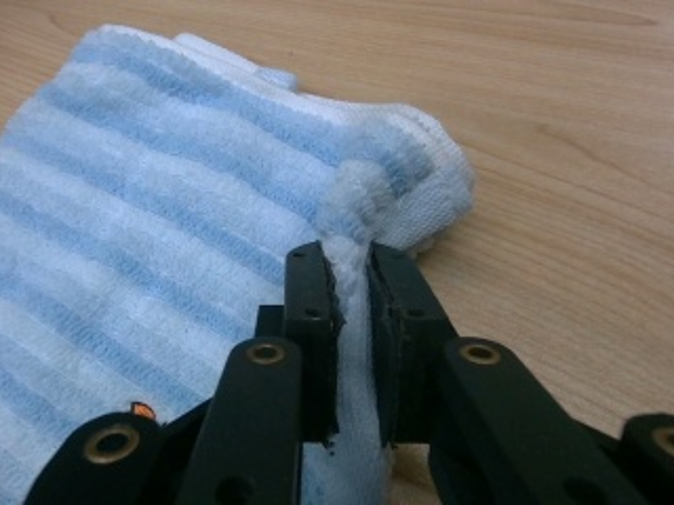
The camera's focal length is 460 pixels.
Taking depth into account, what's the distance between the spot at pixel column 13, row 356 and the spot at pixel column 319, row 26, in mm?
~150 mm

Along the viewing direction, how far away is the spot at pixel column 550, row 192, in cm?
~13.1 cm

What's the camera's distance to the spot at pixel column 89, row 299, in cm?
~8.8 cm

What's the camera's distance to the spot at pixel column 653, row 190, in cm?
~12.9 cm

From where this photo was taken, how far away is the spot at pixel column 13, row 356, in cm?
~8.3 cm

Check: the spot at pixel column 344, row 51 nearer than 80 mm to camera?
No

